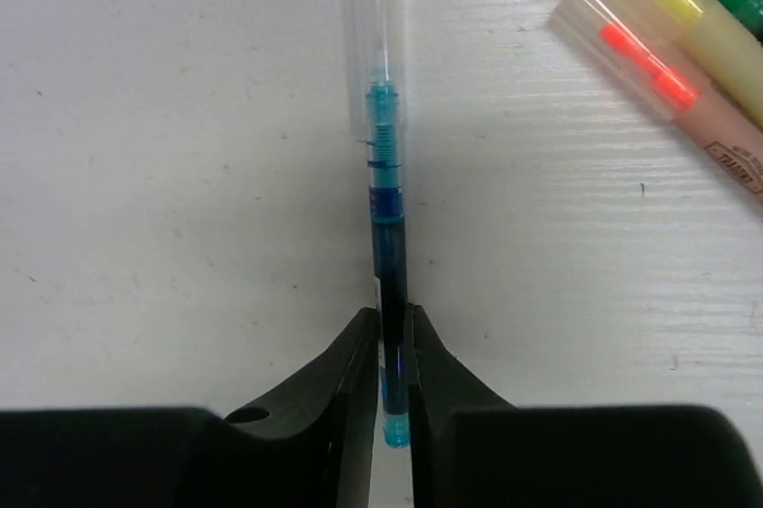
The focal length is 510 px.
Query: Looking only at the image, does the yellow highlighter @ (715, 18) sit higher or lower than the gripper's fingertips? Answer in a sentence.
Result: The yellow highlighter @ (715, 18) is higher in the image.
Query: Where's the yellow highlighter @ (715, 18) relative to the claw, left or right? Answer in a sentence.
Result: To reach the yellow highlighter @ (715, 18), the hand has to go right.
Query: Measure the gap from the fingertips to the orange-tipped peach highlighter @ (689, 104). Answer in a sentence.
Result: The gap between the jaw tips and the orange-tipped peach highlighter @ (689, 104) is about 9.4 cm.
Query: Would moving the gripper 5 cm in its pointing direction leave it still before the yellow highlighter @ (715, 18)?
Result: No.
